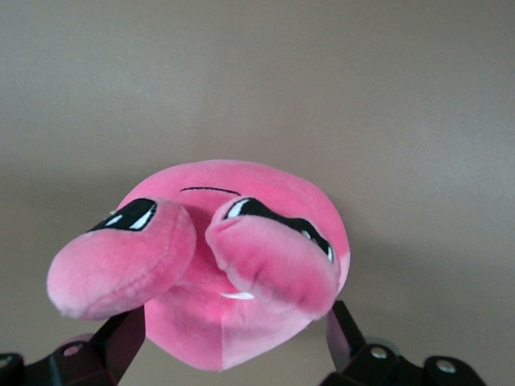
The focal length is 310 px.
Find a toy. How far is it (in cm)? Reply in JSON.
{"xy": [229, 248], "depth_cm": 11.8}
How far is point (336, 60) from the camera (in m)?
0.28
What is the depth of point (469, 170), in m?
0.29
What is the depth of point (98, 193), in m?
0.31
